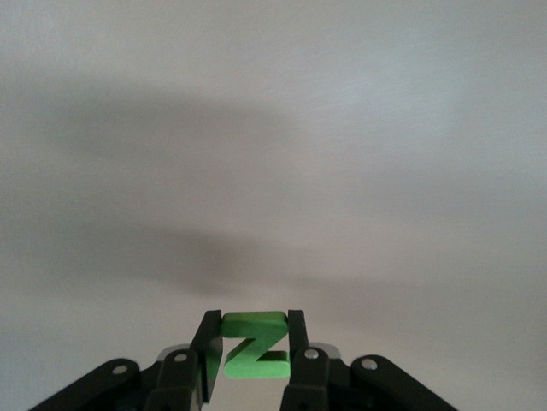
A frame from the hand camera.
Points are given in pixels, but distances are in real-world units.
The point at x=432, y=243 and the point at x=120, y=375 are 19.4 cm apart.
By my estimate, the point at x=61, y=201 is 20.0 cm from the camera.
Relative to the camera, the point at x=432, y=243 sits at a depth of 22.0 cm.
